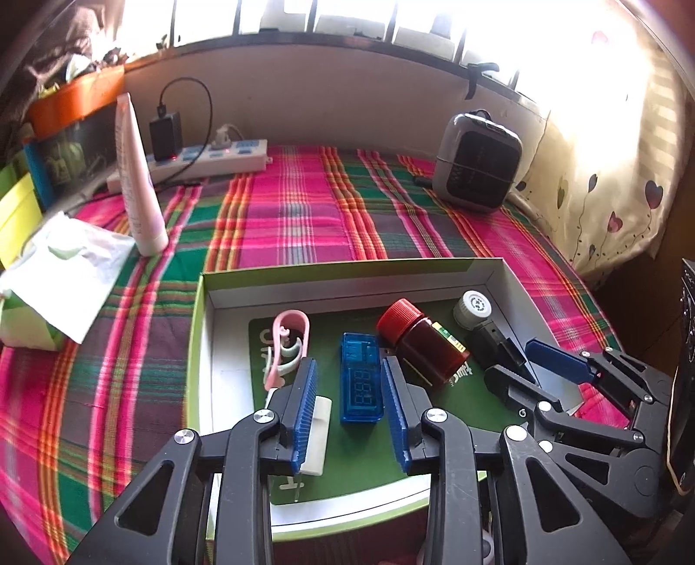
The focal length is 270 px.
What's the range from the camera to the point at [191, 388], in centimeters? about 10.5 centimeters
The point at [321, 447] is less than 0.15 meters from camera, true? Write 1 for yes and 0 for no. 1
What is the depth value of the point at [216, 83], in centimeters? about 32.9 centimeters
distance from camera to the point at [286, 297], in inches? about 7.0 inches
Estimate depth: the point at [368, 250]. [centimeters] about 24.0 centimeters
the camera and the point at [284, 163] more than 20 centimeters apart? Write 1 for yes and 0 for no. 1
